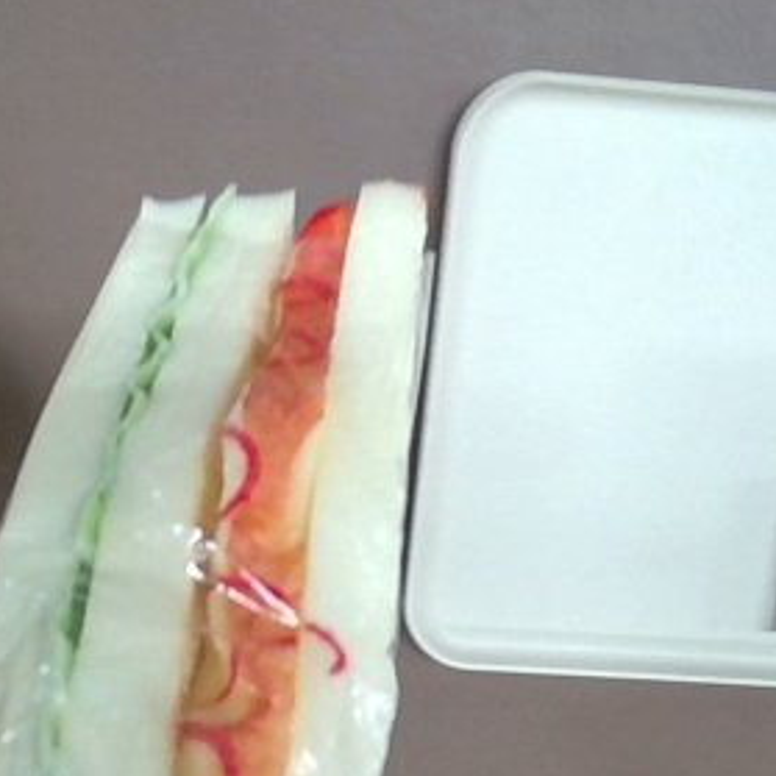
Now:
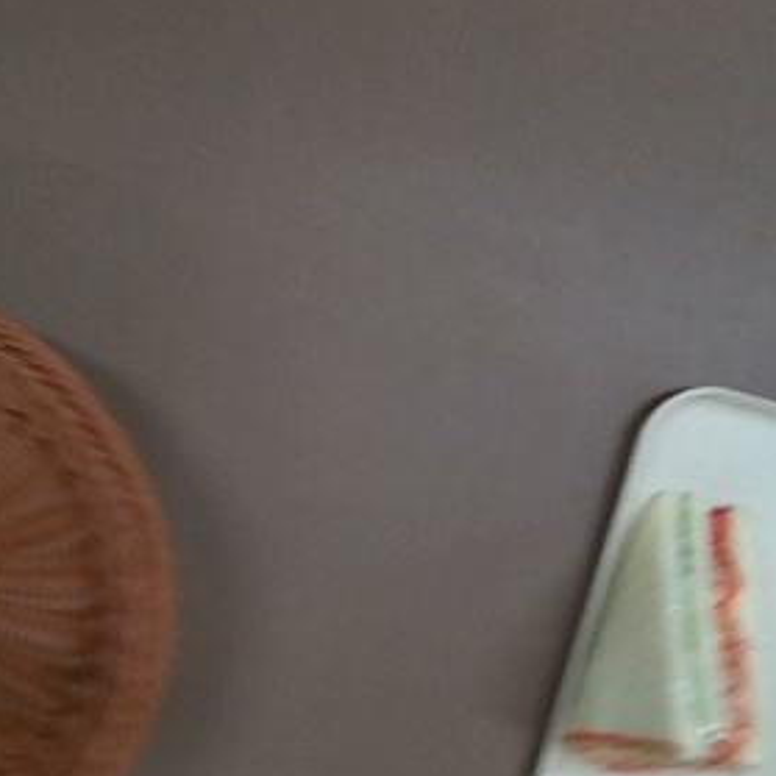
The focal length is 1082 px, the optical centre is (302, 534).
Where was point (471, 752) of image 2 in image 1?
hidden
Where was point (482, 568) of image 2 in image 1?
hidden
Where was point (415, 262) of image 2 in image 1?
out of view
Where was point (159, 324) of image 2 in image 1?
out of view
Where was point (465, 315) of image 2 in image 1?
[223, 42]
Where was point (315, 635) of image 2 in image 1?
hidden
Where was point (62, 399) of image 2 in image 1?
out of view
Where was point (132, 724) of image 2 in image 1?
out of view
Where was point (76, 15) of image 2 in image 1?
out of view
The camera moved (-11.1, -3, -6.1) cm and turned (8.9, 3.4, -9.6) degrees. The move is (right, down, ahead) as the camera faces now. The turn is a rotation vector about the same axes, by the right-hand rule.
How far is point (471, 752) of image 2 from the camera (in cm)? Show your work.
Match in image 1: hidden, so can't triangulate
Estimated depth ≈ 56.4 cm
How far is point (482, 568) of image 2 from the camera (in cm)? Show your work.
Match in image 1: hidden, so can't triangulate
Estimated depth ≈ 54.9 cm
